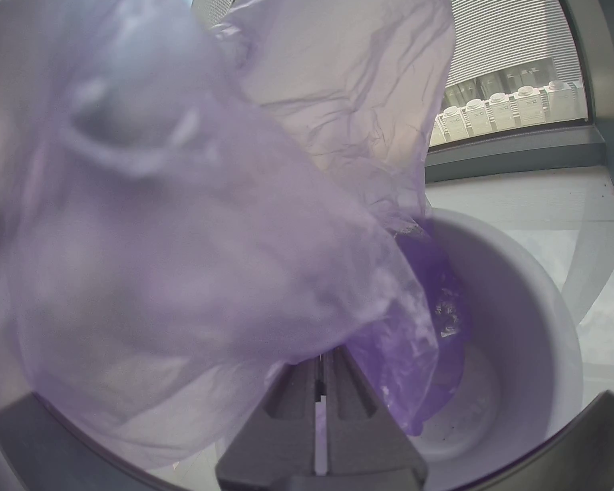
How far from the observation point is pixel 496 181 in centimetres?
32.4

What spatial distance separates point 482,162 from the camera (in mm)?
337

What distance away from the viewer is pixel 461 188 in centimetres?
38.8

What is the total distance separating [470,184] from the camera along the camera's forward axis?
0.374 metres

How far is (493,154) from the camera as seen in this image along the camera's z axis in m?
0.308

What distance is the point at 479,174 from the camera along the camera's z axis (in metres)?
0.361
